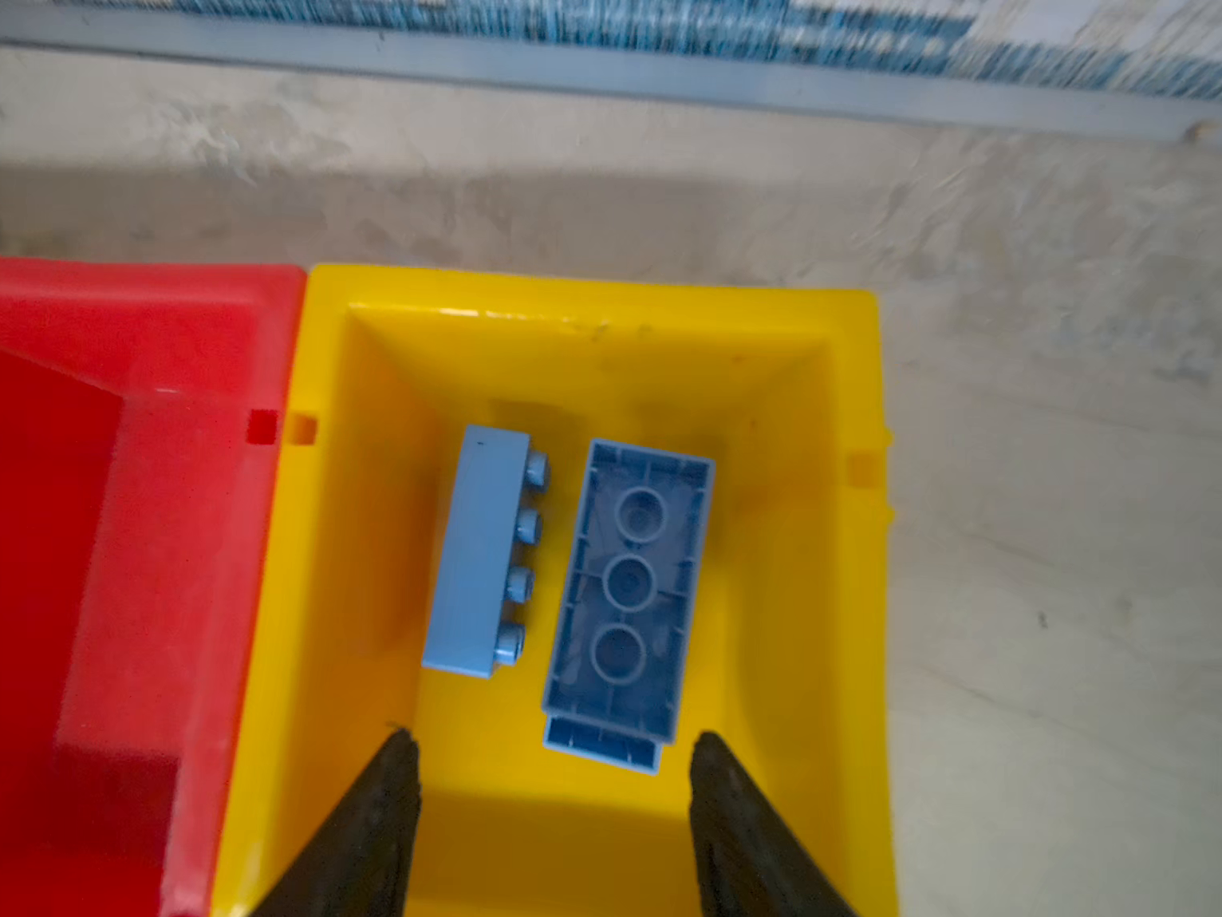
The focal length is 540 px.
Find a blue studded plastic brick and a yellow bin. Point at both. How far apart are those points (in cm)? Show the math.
Blue studded plastic brick: at (475, 636), depth: about 14.4 cm
Yellow bin: at (555, 866), depth: about 16.1 cm
Difference in the image plane: about 7.2 cm
Depth difference = 16.1 - 14.4 = 1.7 cm
Distance = sqrt(difference in the image plane^2 + depth difference^2) = sqrt(7.2^2 + 1.7^2) = 7.4 cm
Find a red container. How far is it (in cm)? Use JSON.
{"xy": [39, 413], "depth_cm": 16.8}
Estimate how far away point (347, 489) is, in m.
0.12
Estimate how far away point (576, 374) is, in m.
0.14
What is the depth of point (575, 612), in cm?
13.7
